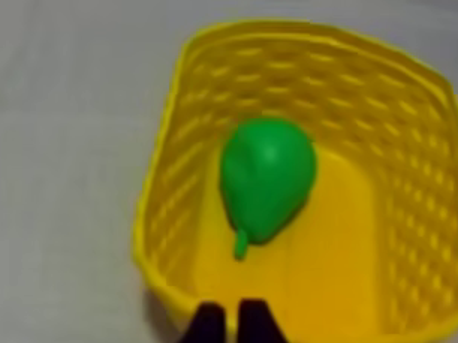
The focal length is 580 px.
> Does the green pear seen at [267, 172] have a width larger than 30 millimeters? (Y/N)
Y
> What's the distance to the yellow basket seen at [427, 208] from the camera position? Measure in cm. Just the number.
35.8
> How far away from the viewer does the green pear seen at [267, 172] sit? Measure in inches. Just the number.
13.9
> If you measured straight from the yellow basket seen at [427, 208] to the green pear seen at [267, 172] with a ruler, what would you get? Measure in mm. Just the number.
104
